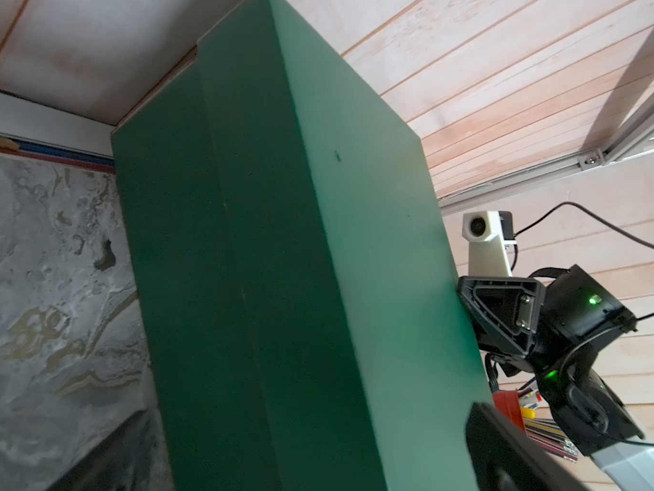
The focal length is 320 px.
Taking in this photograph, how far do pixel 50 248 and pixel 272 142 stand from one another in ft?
0.37

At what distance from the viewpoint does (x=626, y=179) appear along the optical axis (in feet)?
2.10

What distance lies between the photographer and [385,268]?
0.14 meters

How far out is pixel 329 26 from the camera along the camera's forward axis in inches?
6.74

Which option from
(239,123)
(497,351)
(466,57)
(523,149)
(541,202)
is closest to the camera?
(239,123)

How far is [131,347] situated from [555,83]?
1.386 ft

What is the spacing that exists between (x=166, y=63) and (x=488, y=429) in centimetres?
19.5

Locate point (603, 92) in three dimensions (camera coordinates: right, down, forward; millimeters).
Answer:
(327, -170, 391)

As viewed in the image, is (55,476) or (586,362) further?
(586,362)

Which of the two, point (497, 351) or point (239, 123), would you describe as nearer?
point (239, 123)

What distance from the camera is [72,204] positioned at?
0.489 feet

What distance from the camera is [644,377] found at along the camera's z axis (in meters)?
0.65

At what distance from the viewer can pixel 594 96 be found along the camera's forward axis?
0.40 m

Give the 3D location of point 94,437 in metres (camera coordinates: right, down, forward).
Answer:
(-0.100, 0.077, 0.137)

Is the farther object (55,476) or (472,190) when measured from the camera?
(472,190)

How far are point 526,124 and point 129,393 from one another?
1.629ft

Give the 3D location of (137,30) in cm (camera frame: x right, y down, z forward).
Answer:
(-8.4, -8.9, 13.6)

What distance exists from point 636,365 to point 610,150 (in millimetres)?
396

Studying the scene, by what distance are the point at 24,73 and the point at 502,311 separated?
1.182 ft

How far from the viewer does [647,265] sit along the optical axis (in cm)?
63.8

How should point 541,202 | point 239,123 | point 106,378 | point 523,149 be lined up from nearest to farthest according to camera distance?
point 239,123 < point 106,378 < point 523,149 < point 541,202

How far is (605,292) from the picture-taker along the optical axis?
0.33m

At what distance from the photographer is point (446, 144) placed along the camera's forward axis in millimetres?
404
